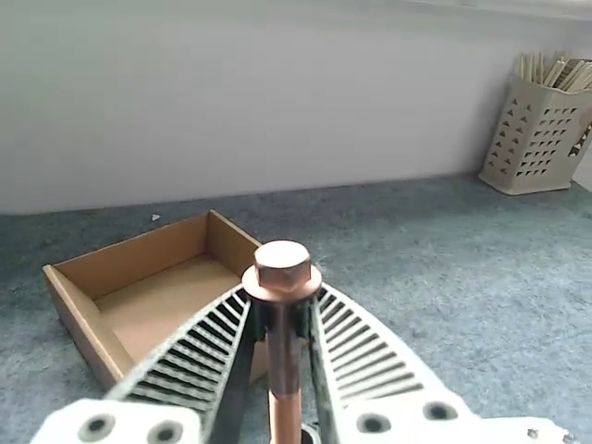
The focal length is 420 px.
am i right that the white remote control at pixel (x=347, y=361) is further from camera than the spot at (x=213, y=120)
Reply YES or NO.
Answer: This image doesn't seem to have a white remote control in it.
